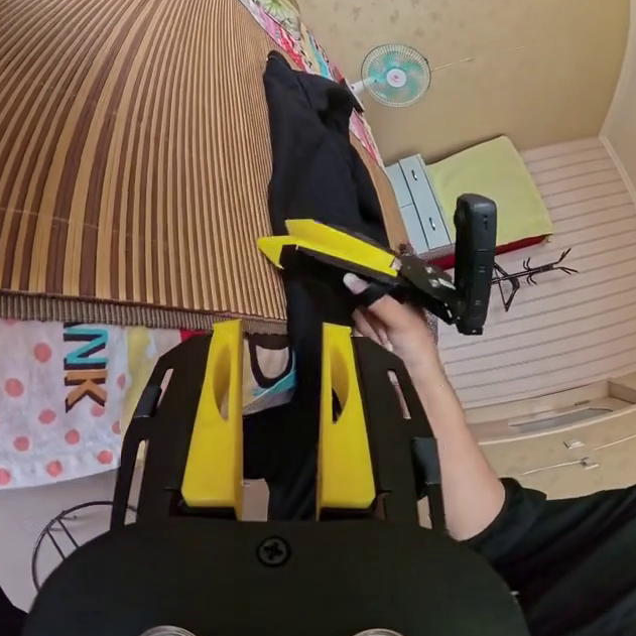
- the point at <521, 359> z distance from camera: 2.45 meters
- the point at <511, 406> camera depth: 2.50 meters
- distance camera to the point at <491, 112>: 1.79 meters
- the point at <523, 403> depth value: 2.44 meters
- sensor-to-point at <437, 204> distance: 2.27 meters
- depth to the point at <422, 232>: 2.32 meters
